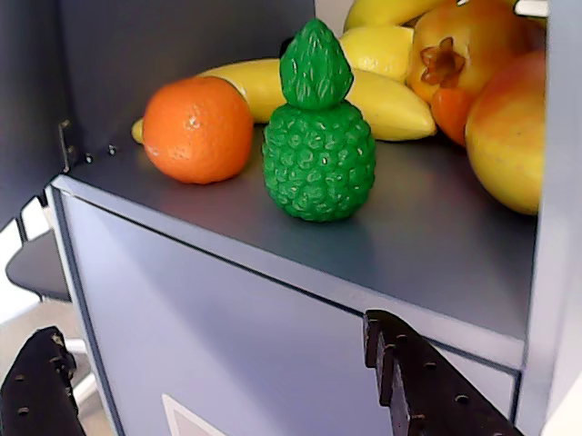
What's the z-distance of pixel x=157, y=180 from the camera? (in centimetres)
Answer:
about 28.8 cm
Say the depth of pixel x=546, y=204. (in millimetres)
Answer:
about 135 mm
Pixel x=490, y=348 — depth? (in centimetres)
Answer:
about 16.2 cm
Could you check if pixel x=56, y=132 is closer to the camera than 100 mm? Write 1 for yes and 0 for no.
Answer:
0
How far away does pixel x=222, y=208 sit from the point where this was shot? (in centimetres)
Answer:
about 24.8 cm
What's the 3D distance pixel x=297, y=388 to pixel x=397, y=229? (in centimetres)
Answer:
about 8.2 cm
